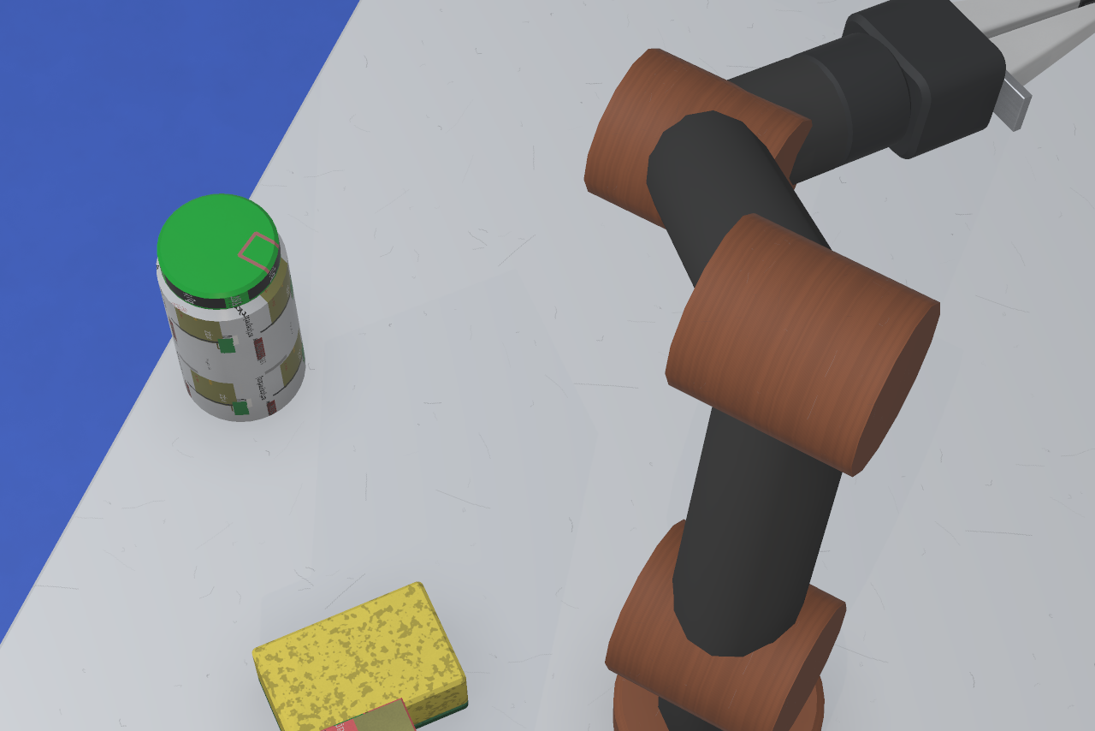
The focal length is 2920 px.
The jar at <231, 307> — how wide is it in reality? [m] 0.06 m.
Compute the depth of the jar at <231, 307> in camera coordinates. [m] 1.44 m.
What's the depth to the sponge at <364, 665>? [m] 1.44 m.
